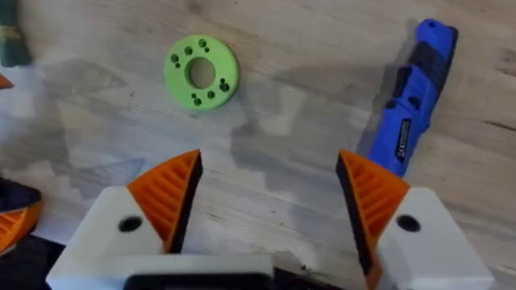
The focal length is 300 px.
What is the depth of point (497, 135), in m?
0.372
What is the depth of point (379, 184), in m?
0.142
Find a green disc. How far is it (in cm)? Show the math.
Pixel: (202, 71)
Opposite edges: (164, 72), (239, 72)
Size in pixels = 239 - 164 = 75 px
Actual size ≈ 9.0 cm
Distance from the camera = focal length × actual size / size in pixels = 300 × 9.0 / 75 = 36.0 cm
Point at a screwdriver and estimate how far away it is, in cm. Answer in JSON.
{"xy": [414, 98], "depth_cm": 33.9}
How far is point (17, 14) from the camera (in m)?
0.363
